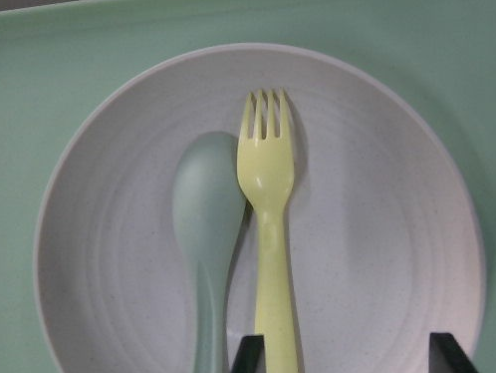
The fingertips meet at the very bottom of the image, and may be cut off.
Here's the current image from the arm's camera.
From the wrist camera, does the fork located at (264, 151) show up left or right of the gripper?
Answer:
The fork located at (264, 151)? left.
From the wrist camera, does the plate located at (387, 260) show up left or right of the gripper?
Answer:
The plate located at (387, 260)? right.
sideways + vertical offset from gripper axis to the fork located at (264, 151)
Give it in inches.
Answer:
Shift 1.3 in to the left and 2.8 in up.
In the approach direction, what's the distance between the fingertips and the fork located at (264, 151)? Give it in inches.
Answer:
It's 2.3 in.
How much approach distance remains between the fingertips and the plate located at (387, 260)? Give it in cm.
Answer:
Close to 6.0 cm.
